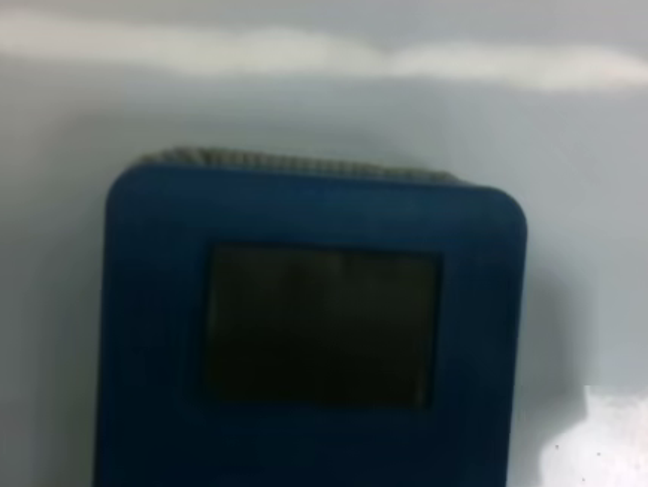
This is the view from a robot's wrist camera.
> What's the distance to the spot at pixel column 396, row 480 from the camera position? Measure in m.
0.113 m
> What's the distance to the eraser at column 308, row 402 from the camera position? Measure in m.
0.112 m
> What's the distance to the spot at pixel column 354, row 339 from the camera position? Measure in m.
0.112 m
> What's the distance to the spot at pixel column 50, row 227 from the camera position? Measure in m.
0.132 m
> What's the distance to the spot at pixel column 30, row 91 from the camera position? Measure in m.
0.131 m
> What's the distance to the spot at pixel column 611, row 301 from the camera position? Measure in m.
0.142 m
